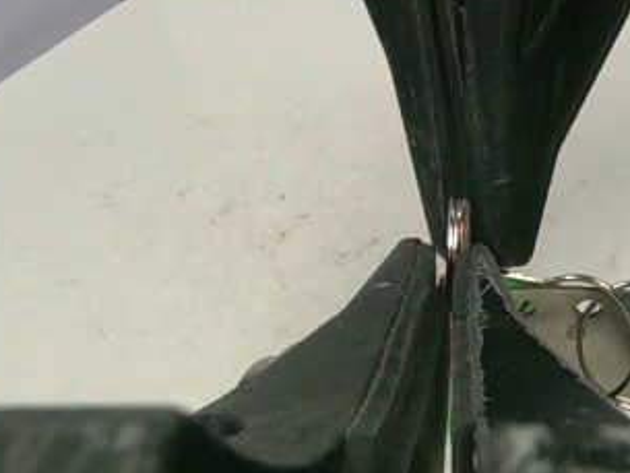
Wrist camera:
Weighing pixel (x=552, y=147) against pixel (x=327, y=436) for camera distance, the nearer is pixel (x=327, y=436).
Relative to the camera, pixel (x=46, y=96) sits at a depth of 79.9 cm.
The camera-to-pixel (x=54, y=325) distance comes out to 53.5 cm.
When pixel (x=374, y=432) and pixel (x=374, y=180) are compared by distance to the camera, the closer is pixel (x=374, y=432).
